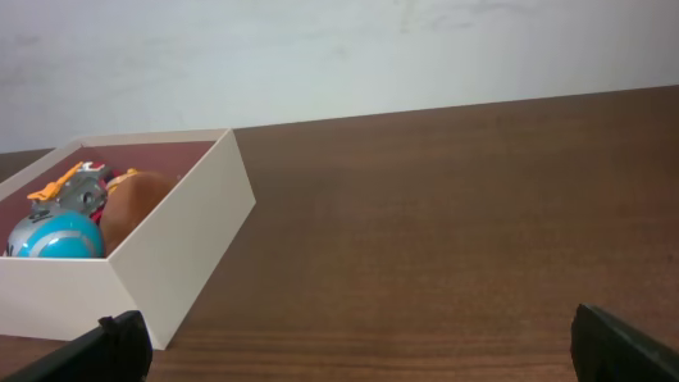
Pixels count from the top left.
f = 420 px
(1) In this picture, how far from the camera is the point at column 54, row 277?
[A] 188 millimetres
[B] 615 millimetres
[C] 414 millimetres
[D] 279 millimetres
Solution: D
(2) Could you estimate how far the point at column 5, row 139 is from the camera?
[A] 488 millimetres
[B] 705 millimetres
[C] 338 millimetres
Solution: B
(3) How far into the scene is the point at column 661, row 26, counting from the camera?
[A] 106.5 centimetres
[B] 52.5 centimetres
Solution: B
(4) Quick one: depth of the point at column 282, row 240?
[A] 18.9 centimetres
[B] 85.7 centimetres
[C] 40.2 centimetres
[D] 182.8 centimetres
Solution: C
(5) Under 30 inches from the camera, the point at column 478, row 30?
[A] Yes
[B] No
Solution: A
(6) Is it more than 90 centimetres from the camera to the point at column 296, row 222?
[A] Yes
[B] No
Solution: B
